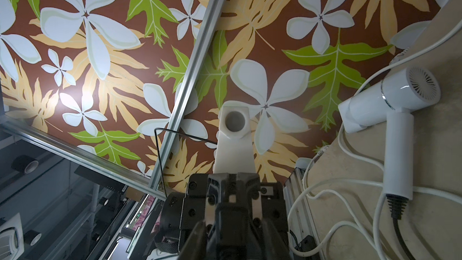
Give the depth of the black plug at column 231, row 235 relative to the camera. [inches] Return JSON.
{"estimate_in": 3.7}
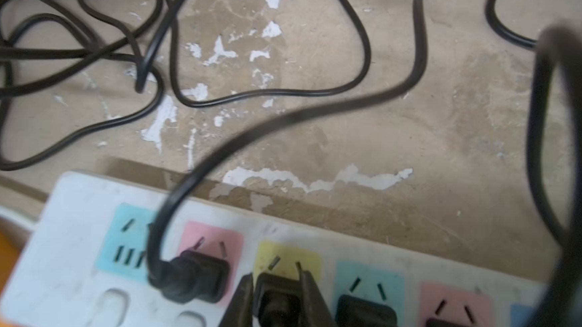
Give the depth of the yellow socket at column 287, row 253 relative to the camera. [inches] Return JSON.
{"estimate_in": 4.6}
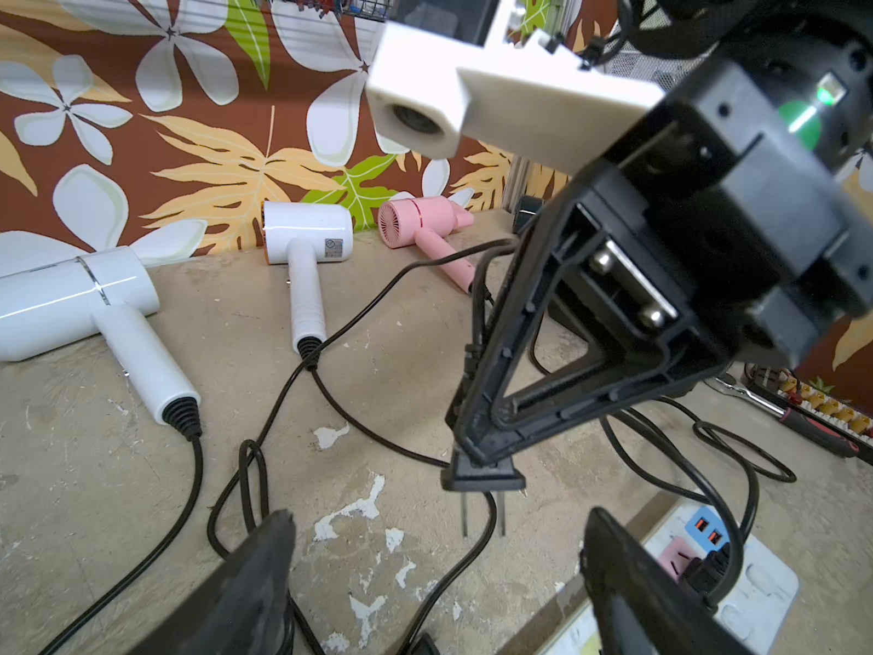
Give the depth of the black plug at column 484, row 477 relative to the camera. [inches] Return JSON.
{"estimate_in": 4.8}
